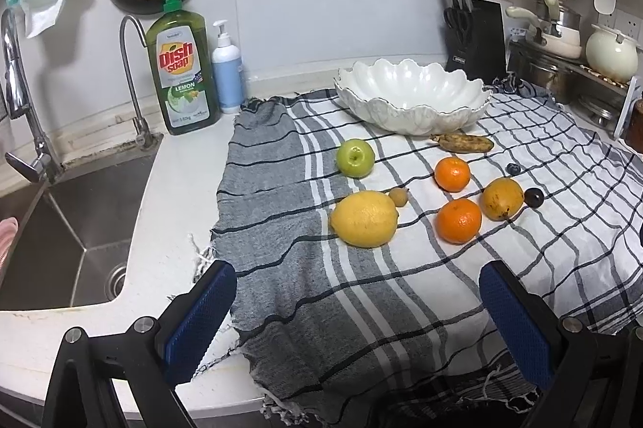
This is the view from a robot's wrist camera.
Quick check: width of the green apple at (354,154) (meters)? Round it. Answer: 0.05 meters.
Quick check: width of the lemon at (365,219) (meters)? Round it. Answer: 0.06 meters.
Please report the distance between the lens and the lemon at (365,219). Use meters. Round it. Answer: 0.26 meters.
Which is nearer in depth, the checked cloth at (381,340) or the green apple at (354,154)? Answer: The checked cloth.
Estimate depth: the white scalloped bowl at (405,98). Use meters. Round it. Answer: 0.59 meters.
